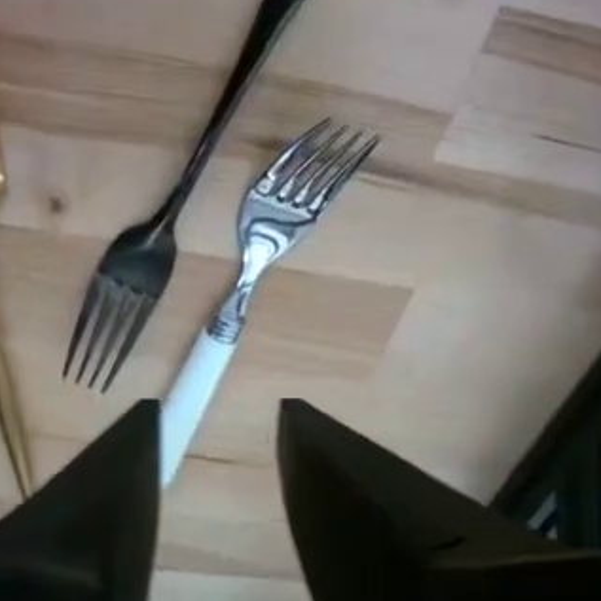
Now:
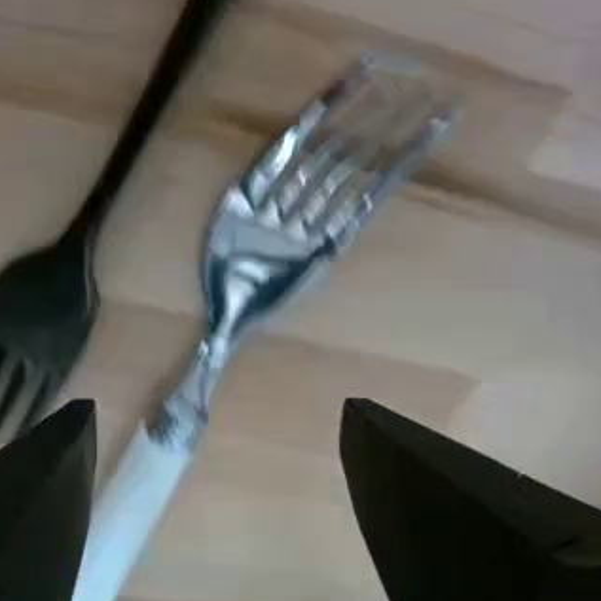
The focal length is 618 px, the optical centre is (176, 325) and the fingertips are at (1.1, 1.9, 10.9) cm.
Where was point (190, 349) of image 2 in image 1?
[232, 281]
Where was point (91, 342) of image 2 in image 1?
[171, 279]
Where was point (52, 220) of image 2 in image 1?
[147, 208]
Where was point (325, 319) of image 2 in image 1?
[316, 256]
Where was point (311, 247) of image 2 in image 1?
[303, 217]
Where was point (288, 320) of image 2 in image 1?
[292, 259]
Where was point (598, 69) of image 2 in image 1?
[466, 100]
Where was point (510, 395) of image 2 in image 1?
[437, 295]
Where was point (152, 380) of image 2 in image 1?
[209, 300]
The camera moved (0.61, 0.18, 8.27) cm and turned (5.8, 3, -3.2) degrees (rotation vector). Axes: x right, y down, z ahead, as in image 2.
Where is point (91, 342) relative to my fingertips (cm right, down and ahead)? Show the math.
In image 1: (171, 279)
Lens distortion: small
With the camera's turn undone = (171, 279) rotated by (-5.8, -3, 3.2) degrees = (139, 340)
Parallax in x = 139 - 91 = 48 px
Pixels from centre = 139 - 176 = -37 px
Depth = (focal length * move right - pixels from centre * move ahead) / parallax = (618 * 0.61 - (-37) * 8.27) / 48 = (376.98 - (-305.99)) / 48 = 682.97 / 48 = 14.2 cm
Right of the camera = (x - centre x) * depth / focal length = (91 - 176) * 14.2 / 618 = -2.0 cm
Down from the camera = (y - centre y) * depth / focal length = (342 - 325) * 14.2 / 618 = 0.4 cm
Offset = (right, down, depth) - fingertips = (-2.0, 0.4, 14.2) - (1.1, 1.9, 10.9) = (-3.1, -1.5, 3.3) cm
Between the fingers? no
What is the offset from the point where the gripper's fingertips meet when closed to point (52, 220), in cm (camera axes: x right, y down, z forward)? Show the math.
In image 1: (147, 208)
Lens distortion: small
With the camera's turn undone = (147, 208) rotated by (-5.8, -3, 3.2) degrees = (120, 269)
Parallax in x = 120 - 52 = 68 px
Pixels from centre = 120 - 176 = -56 px
Depth = (focal length * move right - pixels from centre * move ahead) / parallax = (618 * 0.61 - (-56) * 8.27) / 68 = (376.98 - (-463.12)) / 68 = 840.1 / 68 = 12.4 cm
Right of the camera = (x - centre x) * depth / focal length = (52 - 176) * 12.4 / 618 = -2.5 cm
Down from the camera = (y - centre y) * depth / focal length = (220 - 325) * 12.4 / 618 = -2.1 cm
Offset = (right, down, depth) - fingertips = (-2.5, -2.1, 12.4) - (1.1, 1.9, 10.9) = (-3.6, -4.0, 1.5) cm
Between the fingers? no
